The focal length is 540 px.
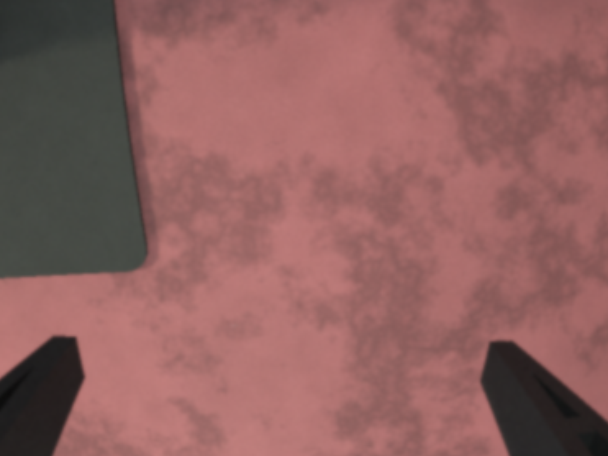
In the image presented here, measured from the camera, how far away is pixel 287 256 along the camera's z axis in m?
0.203

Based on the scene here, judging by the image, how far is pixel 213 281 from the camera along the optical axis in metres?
0.207

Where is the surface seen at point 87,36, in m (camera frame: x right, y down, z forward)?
(-0.075, -0.068, 0.170)

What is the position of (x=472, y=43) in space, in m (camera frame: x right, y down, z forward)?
(0.059, -0.065, 0.174)

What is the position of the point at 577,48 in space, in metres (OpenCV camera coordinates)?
(0.100, -0.068, 0.173)

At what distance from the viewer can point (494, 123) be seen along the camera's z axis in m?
0.184

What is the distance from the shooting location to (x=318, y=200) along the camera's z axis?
7.68 inches

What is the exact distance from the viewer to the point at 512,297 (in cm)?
20.9

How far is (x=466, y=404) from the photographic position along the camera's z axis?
0.749ft

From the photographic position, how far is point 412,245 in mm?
201

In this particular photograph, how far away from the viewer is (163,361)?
220 mm

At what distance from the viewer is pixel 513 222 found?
0.197 metres
